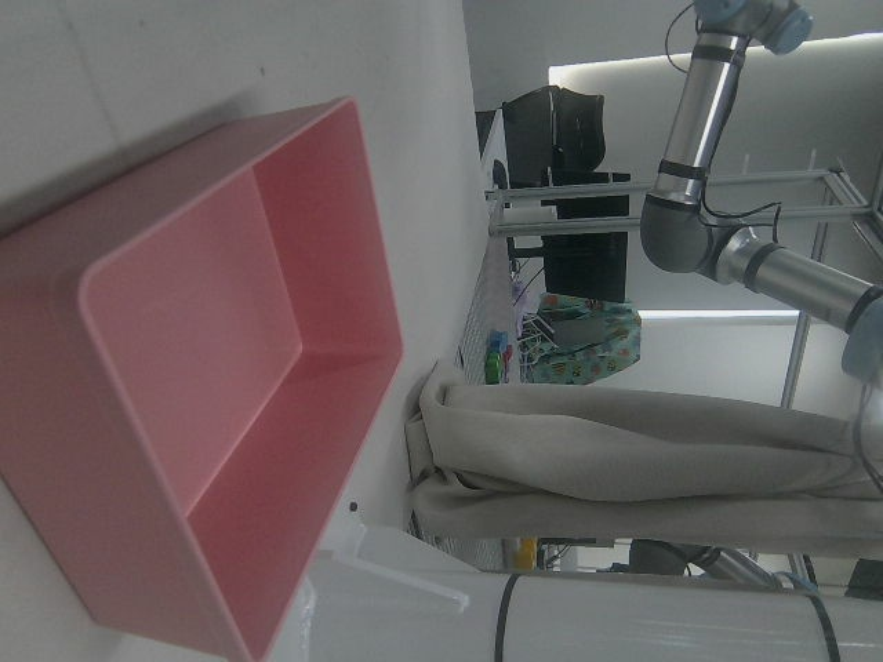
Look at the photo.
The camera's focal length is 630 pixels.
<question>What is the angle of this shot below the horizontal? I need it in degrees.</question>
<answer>14</answer>
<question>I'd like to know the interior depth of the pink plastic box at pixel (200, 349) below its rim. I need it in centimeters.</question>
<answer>9.9</answer>
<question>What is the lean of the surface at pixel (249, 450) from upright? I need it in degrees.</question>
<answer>2</answer>
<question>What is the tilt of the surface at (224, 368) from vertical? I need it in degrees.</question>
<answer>90</answer>
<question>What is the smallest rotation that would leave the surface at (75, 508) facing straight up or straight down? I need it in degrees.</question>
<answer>86</answer>
